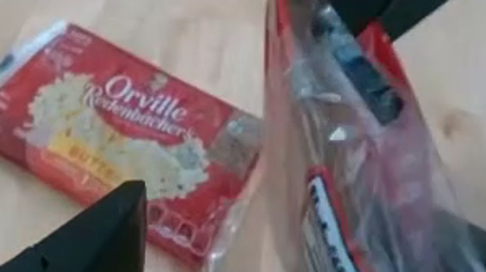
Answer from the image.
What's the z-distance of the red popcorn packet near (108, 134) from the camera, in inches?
12.2
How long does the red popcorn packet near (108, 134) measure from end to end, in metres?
0.172
